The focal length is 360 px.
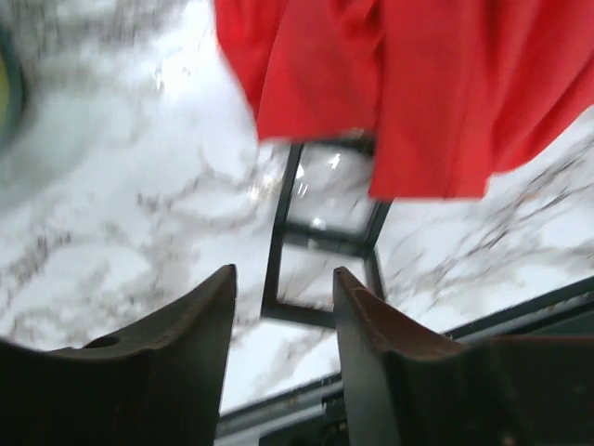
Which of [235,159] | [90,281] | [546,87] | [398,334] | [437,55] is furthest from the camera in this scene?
[90,281]

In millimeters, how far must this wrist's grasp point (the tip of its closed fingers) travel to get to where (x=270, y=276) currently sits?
53

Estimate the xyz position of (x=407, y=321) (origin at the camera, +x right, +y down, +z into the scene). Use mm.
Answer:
(26, 23, 88)

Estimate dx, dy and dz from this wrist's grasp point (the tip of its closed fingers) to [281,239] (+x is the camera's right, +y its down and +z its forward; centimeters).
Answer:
(-0.5, -1.1, 8.1)

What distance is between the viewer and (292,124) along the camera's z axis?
185mm

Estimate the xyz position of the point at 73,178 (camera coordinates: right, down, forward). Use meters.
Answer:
(-0.146, -0.032, 0.234)

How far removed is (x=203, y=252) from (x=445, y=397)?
234mm

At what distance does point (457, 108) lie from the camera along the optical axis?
16.4 cm

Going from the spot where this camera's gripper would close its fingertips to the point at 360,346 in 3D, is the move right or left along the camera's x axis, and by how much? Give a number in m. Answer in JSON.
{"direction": "right", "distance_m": 0.021}

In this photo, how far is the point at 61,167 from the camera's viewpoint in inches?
9.05

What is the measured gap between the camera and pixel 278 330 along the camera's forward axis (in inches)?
11.89

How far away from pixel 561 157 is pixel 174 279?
27.4 centimetres

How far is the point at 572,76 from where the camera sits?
17.2 centimetres

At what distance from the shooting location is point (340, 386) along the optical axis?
33.9cm

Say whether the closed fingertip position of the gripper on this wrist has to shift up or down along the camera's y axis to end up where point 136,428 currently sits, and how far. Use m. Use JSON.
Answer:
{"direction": "down", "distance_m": 0.017}

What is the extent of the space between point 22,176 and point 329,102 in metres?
0.20

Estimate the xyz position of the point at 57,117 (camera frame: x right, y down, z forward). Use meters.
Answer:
(-0.144, -0.065, 0.213)

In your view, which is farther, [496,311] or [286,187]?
[496,311]

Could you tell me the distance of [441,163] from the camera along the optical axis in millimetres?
187

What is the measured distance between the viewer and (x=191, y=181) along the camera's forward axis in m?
0.23

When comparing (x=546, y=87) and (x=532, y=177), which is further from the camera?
(x=532, y=177)

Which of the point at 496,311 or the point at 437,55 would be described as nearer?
the point at 437,55

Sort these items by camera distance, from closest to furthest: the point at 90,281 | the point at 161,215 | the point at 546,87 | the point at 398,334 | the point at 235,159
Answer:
the point at 398,334 < the point at 546,87 < the point at 235,159 < the point at 161,215 < the point at 90,281

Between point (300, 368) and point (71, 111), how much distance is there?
26.3 centimetres

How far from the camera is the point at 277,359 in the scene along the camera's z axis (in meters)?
0.32

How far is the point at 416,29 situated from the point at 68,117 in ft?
0.65

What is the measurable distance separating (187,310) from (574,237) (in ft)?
0.89
